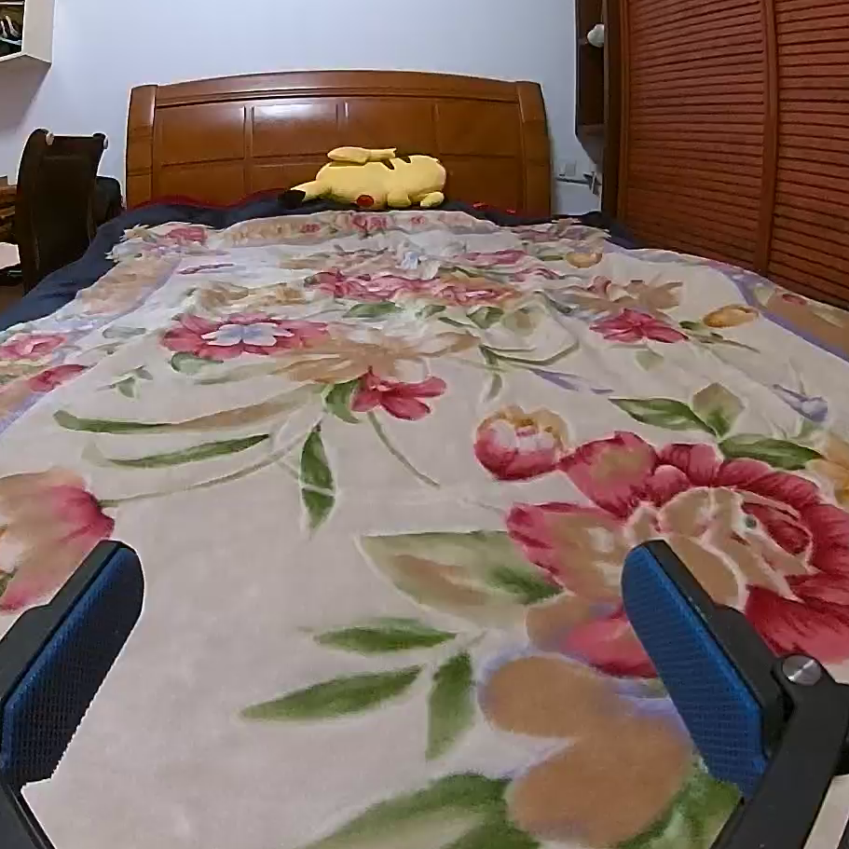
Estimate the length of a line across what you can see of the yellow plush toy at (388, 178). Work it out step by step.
Real size ≈ 39.0 cm
Opposite edges: (315, 177), (445, 180)
Size in pixels = √((445 - 315)² + (180 - 177)²) = 130 px
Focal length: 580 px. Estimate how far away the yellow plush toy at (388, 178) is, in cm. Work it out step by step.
Depth = focal length · real size / size in pixels = 580 · 39.0 / 130 = 174.0 cm
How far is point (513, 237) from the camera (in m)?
1.398
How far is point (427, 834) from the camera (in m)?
0.164
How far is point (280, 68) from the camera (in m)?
1.731
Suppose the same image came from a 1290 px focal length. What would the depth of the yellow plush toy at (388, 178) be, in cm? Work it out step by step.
Depth = focal length · real size / size in pixels = 1290 · 39.0 / 130 = 387.0 cm
